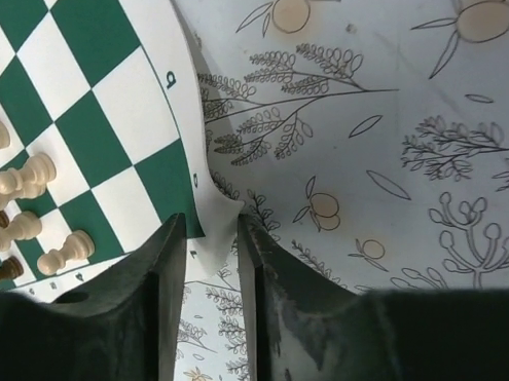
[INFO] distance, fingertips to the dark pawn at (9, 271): 0.19 m.
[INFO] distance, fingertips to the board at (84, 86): 0.08 m.
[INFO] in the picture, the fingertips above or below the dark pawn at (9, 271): Above.
